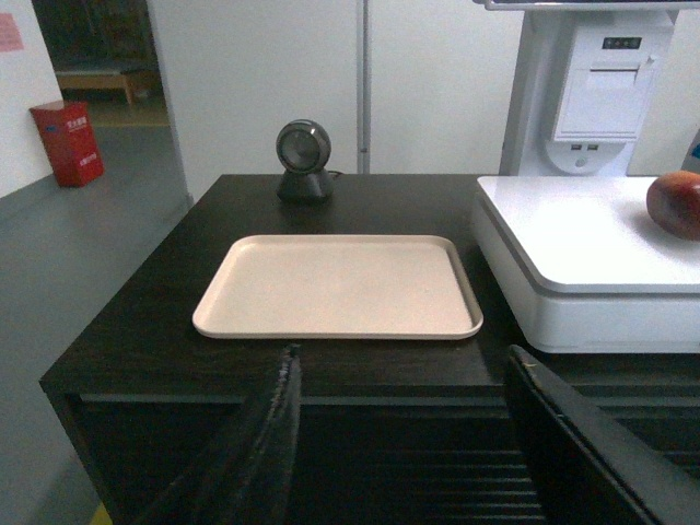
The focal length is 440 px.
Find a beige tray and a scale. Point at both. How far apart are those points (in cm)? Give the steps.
Beige tray: at (280, 287), depth ≈ 52.7 cm
Scale: at (562, 152), depth ≈ 64.9 cm
Offset across the image ≈ 44.2 cm
Depth offset = 64.9 − 52.7 = 12.2 cm
Total distance = √(offset across the image² + depth offset²) = √(44.2² + 12.2²) = 45.9 cm
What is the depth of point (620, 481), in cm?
6.2
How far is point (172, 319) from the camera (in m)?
0.470
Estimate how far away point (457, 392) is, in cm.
38.6
